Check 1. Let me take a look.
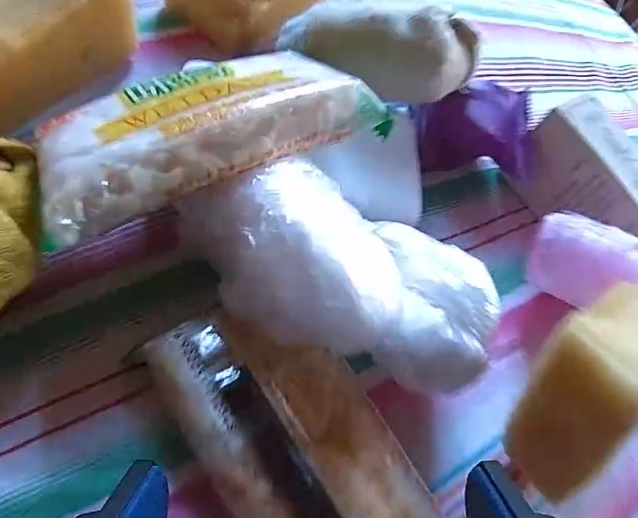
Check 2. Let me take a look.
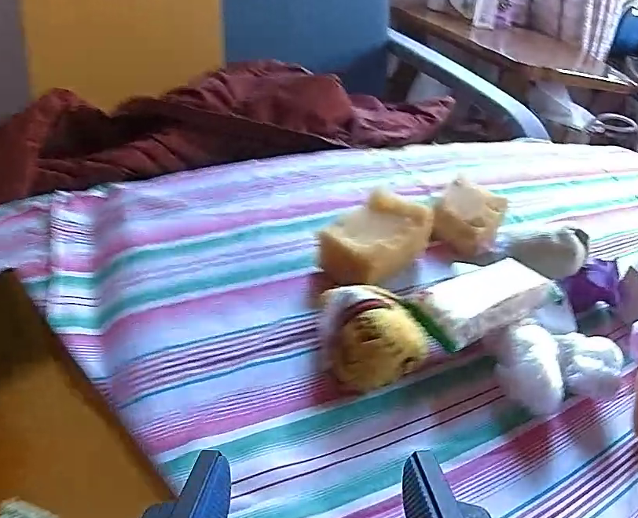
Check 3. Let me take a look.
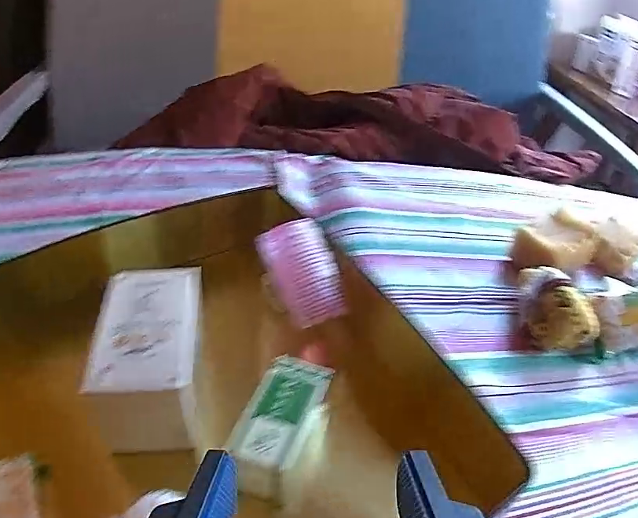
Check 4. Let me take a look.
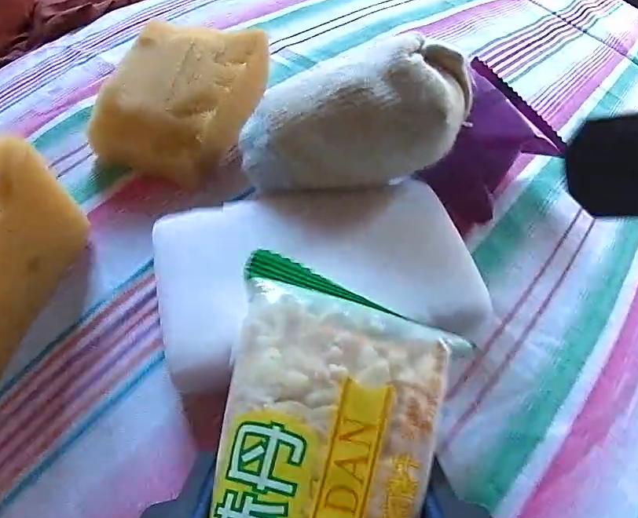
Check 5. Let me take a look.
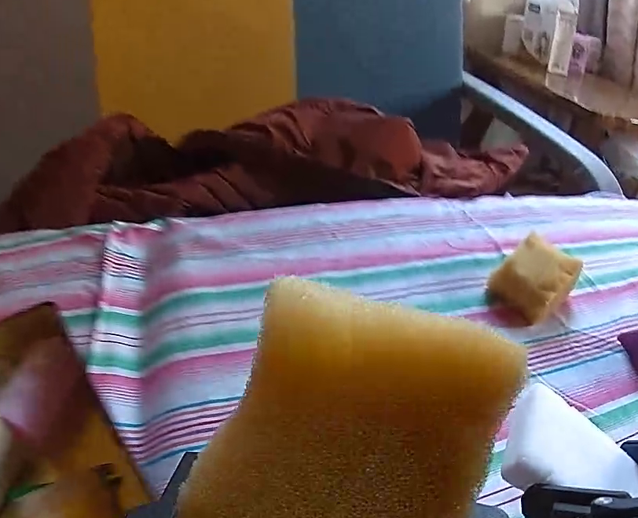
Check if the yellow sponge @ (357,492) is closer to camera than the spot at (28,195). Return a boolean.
True

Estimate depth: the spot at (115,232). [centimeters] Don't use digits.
Forty-two centimetres.

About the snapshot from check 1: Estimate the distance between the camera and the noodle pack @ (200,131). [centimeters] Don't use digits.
Twelve centimetres.

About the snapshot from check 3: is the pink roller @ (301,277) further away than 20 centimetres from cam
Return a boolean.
True

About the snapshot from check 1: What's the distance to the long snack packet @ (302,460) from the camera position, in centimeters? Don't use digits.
Eleven centimetres.

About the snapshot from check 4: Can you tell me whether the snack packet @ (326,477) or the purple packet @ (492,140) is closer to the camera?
The snack packet.

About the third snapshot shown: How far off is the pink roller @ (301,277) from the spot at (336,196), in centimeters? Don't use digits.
Twenty centimetres.

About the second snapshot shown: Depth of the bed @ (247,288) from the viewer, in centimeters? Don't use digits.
Thirty-four centimetres.

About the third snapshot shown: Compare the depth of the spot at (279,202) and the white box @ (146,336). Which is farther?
The spot at (279,202).

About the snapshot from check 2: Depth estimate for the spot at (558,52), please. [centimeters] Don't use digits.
One hundred twelve centimetres.

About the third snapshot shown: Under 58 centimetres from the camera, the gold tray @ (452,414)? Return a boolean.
True

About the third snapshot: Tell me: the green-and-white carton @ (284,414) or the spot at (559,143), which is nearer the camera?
The green-and-white carton @ (284,414).

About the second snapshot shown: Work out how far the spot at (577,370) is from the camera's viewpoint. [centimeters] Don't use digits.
Twenty-seven centimetres.

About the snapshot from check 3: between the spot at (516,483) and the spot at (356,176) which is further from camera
The spot at (356,176).

